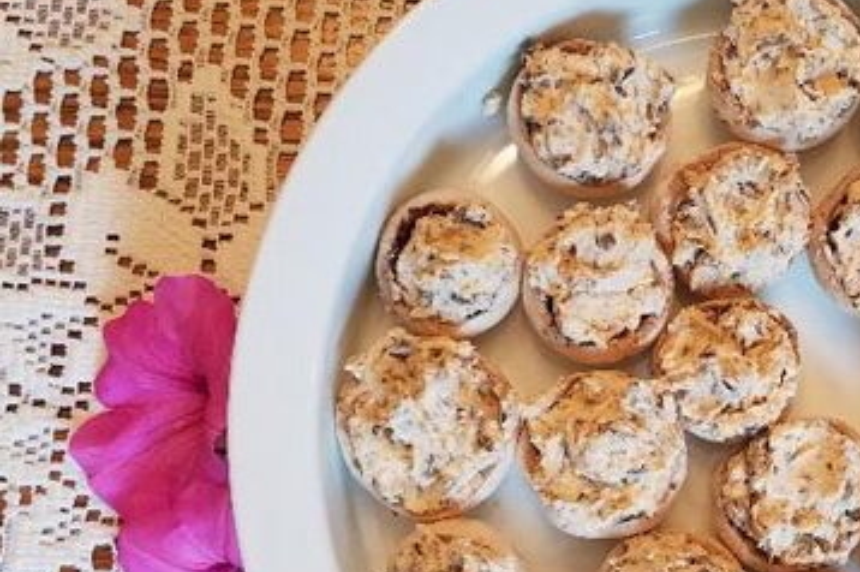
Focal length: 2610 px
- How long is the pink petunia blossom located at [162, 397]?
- approx. 6.2 cm
